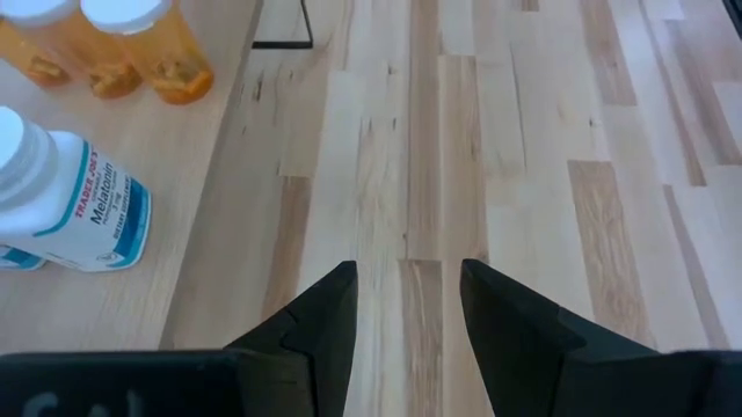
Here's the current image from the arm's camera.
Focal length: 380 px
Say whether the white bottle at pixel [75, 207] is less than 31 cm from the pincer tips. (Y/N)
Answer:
Y
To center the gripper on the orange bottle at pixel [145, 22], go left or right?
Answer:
left
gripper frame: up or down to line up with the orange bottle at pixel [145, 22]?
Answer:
up
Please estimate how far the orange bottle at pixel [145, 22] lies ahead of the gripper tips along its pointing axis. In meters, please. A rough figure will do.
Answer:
0.12
